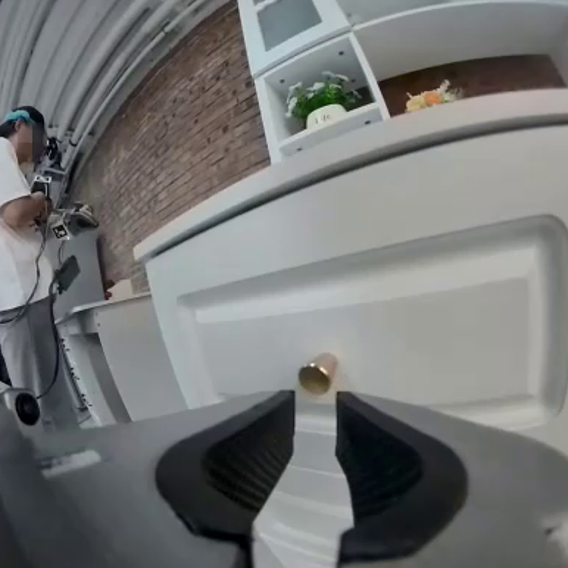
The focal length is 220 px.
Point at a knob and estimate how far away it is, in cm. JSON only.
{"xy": [315, 374], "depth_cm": 12.0}
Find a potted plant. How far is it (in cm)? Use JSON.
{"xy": [324, 100], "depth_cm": 48.2}
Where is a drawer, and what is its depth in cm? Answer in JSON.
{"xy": [386, 317], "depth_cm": 11.6}
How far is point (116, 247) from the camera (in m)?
1.466
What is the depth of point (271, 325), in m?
0.147
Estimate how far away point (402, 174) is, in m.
0.100
